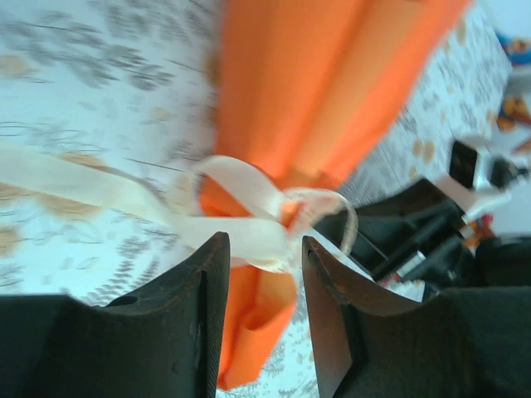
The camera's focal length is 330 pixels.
Which direction and how far sideways to align the fingertips with the ribbon at (x=99, y=192)? Report lengths in millimetres. Roughly is fine. Say it as you would aloud.
one hundred eighteen millimetres to the left
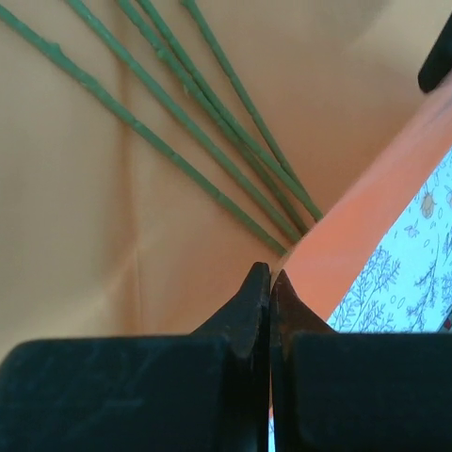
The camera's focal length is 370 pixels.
Which direction and how far sideways to align the fingertips with the green stems at (x=204, y=104)? Report lengths in millimetres. Roughly is fine. Say it as you would aloud.
thirty-four millimetres to the left
